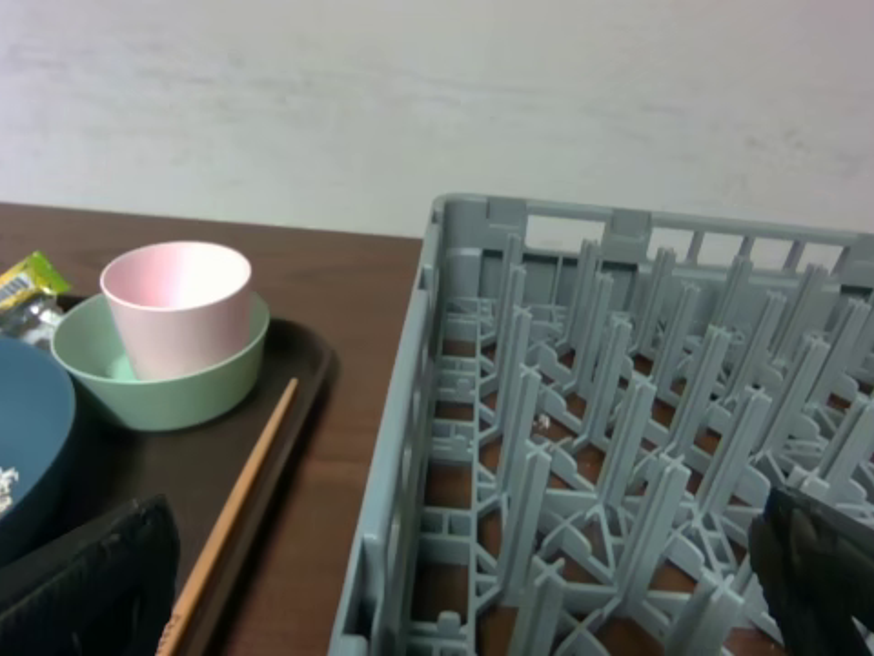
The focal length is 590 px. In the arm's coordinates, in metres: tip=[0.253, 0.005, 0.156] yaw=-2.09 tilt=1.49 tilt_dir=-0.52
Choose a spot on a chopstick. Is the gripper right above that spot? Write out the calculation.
Chopstick: pixel (233, 502)
Where the gripper would land: below the image
Offset right in the image ≈ -0.102 m
Offset up in the image ≈ 0.144 m
Image right, in the arm's axes = (cos(yaw), sin(yaw)) = (cos(-2.09), sin(-2.09)) = (-0.496, -0.868)
Image up, in the arm's axes = (-sin(yaw), cos(yaw)) = (0.868, -0.496)
Move = offset right × image right + offset up × image up = -0.102 × (-0.496, -0.868) + 0.144 × (0.868, -0.496) = (0.176, 0.017) m
Goal = tip + move = (0.253, 0.005) + (0.176, 0.017) = (0.429, 0.022) m
Distance to move = √(0.176² + 0.017²) = 0.177 m
Lined up (within 0.02 m)? 0.177 ≥ 0.02, so no
